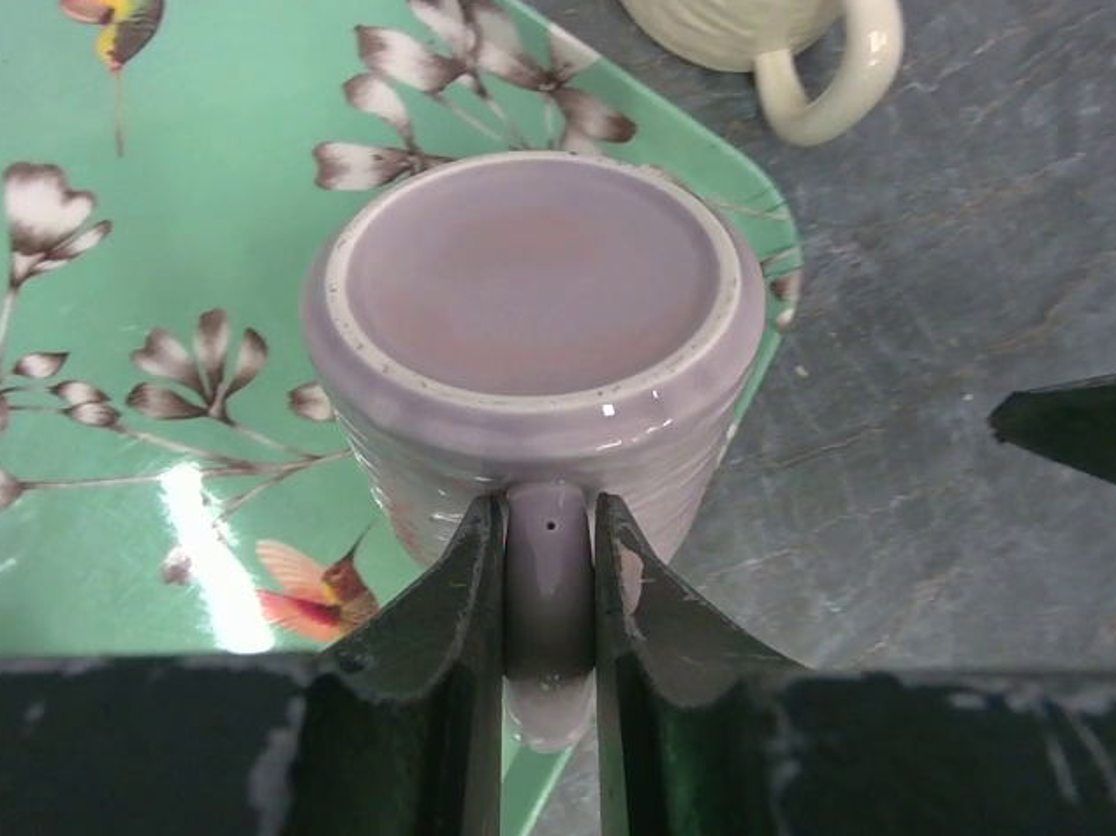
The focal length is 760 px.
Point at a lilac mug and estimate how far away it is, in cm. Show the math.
Position in the image: (532, 294)
Edges: (390, 521), (764, 295)
Apparent size = √((764 - 390)² + (521 - 295)²) = 437 px
True size ≈ 9.8 cm
Depth = focal length × true size / apparent size = 760 × 9.8 / 437 = 17.0 cm
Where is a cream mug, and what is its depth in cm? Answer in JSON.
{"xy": [740, 34], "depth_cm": 25.9}
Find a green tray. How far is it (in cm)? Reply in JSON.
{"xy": [30, 374], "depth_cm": 23.2}
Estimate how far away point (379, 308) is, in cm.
15.9
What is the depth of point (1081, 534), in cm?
33.5
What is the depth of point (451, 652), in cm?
7.6
